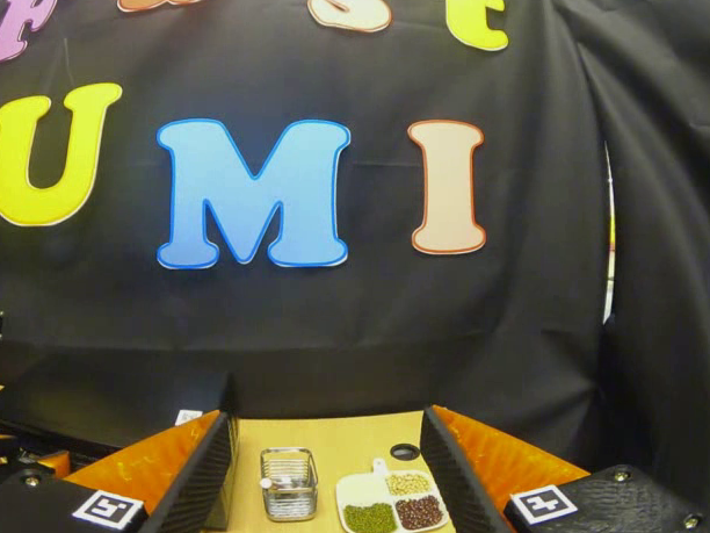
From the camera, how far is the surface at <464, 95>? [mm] approx. 682mm
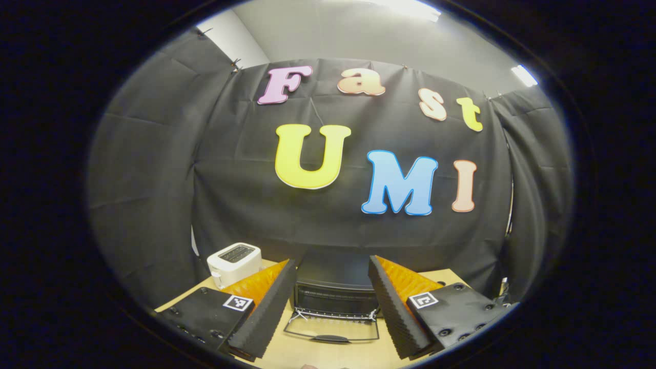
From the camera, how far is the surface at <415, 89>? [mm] approx. 664mm
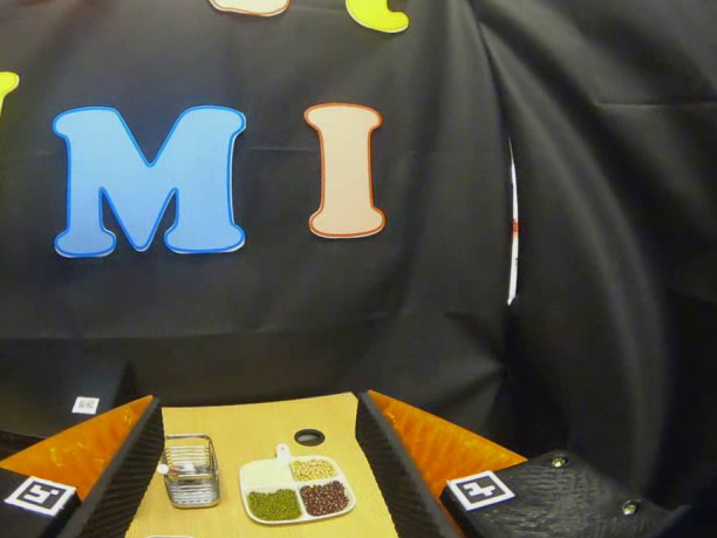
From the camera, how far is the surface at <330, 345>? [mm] approx. 754mm
